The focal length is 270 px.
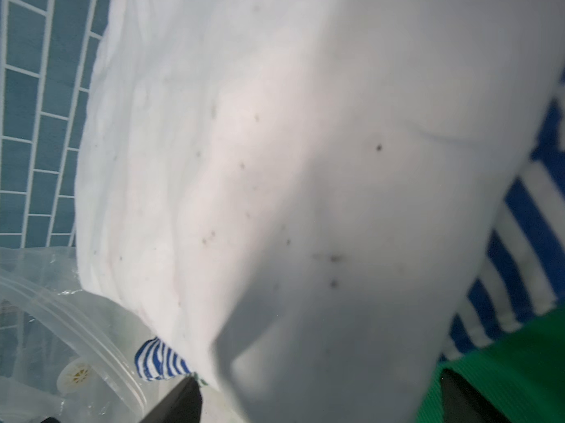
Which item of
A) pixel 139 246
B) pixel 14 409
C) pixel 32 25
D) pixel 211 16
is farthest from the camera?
pixel 32 25

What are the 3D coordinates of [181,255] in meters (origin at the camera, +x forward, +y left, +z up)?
(0.106, 0.036, -0.016)

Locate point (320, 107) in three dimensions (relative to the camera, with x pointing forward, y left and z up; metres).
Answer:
(0.070, -0.010, 0.024)

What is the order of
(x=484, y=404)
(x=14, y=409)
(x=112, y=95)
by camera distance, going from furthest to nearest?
(x=14, y=409)
(x=112, y=95)
(x=484, y=404)

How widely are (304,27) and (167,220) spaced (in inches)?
3.62

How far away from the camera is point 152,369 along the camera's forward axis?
0.655 feet

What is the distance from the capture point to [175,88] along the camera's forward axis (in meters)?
0.119

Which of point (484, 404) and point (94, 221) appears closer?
point (484, 404)

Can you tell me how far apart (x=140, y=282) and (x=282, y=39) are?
123mm

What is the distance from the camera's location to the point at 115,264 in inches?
6.38

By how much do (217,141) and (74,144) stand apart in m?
0.635

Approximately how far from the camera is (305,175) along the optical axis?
7.4 centimetres

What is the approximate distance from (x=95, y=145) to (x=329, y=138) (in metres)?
0.176

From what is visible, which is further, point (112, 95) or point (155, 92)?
point (112, 95)

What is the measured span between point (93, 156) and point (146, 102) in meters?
0.078

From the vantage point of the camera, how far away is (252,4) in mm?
80

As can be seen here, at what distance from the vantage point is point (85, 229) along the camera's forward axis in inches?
7.83

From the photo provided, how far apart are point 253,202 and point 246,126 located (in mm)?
20

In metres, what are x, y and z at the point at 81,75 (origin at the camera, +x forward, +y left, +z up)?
(0.511, 0.325, 0.207)

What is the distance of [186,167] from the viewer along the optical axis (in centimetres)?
10.9

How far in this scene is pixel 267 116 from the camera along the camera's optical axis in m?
0.078

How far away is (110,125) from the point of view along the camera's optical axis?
0.574 ft

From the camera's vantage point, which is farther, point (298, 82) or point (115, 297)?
point (115, 297)
